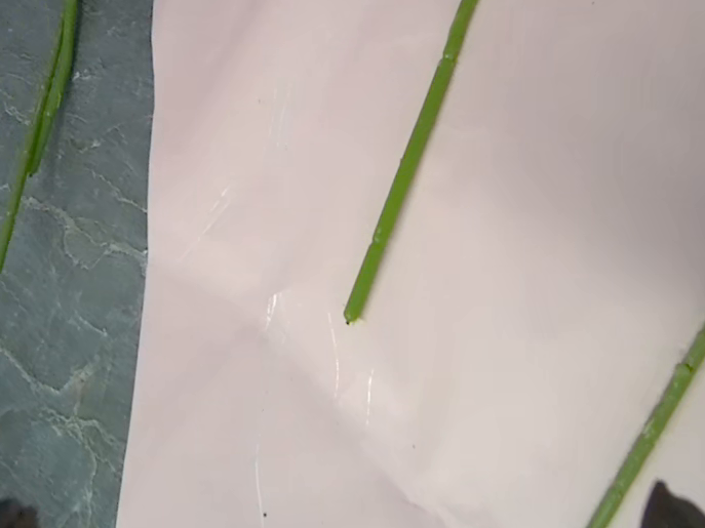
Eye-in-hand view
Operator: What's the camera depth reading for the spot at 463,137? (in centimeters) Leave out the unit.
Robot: 26.4
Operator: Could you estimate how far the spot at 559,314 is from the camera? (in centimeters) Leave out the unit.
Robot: 24.3
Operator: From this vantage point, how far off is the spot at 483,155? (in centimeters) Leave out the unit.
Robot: 25.9
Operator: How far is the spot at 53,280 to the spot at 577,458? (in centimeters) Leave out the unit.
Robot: 26.0
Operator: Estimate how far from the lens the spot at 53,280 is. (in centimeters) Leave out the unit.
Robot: 35.7
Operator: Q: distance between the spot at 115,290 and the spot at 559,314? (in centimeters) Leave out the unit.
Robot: 20.7
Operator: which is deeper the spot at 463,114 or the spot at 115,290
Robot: spot at 115,290
